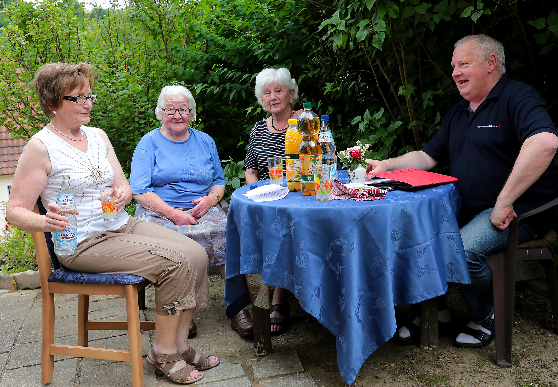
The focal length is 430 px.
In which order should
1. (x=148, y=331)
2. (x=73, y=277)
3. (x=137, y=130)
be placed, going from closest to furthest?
(x=73, y=277) < (x=148, y=331) < (x=137, y=130)

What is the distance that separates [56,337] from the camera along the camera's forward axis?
278 centimetres

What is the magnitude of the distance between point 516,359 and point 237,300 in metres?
1.50

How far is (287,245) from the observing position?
76.3 inches

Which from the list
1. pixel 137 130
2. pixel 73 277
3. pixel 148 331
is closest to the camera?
pixel 73 277

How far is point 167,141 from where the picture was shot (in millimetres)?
3090

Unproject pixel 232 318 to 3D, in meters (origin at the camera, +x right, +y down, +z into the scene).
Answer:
(-0.29, 0.77, 2.64)

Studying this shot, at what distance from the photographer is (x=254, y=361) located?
2.33 meters

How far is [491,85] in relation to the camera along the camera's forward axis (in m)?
2.40

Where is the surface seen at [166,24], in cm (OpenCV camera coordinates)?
(-115, -172, 442)

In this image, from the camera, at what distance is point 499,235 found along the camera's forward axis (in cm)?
214

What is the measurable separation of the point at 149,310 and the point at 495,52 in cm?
281

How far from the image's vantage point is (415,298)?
76.6 inches

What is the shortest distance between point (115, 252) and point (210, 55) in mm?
2868

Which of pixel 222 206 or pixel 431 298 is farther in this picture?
pixel 222 206

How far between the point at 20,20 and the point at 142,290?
2.87 m

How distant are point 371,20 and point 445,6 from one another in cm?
45

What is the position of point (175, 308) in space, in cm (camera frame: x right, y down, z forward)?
(-52, 57, 214)

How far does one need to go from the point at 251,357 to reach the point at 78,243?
1094mm

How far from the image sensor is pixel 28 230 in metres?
1.99

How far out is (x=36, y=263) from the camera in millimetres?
4191

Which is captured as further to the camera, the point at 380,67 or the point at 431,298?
the point at 380,67
